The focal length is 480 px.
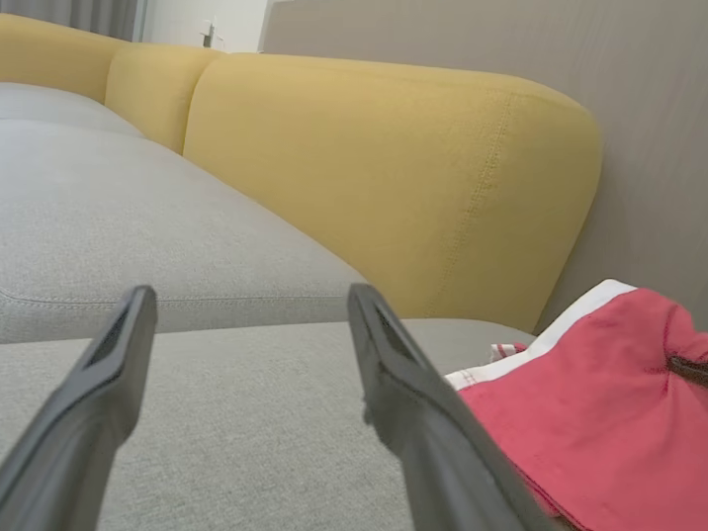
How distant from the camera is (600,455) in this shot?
0.309 m

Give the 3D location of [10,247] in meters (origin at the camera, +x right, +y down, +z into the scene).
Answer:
(-0.379, -0.020, 0.472)

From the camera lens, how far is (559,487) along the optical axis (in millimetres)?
295

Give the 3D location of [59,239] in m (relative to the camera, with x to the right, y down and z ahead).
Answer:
(-0.335, -0.030, 0.500)

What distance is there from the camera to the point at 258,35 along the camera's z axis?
1.753 metres

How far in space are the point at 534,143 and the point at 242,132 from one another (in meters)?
0.715

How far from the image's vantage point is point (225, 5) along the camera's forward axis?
1964mm

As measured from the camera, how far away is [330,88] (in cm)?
96.3

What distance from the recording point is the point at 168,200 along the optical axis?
74.8cm

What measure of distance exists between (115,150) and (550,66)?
0.911m

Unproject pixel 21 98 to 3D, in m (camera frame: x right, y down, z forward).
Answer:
(-1.207, -0.621, 1.552)

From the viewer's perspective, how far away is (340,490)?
25.2 centimetres

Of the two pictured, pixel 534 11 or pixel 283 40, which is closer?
pixel 534 11

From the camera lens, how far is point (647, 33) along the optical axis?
85.1 cm

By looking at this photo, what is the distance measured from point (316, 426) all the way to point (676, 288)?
719mm

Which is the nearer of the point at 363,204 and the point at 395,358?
the point at 395,358

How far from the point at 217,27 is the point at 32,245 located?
186.3 cm

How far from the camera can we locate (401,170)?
0.795 metres

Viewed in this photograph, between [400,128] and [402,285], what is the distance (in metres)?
0.251

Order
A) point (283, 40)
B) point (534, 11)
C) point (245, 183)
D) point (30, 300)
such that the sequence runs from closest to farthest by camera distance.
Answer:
point (30, 300), point (534, 11), point (245, 183), point (283, 40)

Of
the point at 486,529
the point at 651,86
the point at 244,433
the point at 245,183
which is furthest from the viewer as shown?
the point at 245,183

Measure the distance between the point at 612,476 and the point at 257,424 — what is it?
0.651ft

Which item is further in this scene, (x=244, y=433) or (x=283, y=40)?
(x=283, y=40)
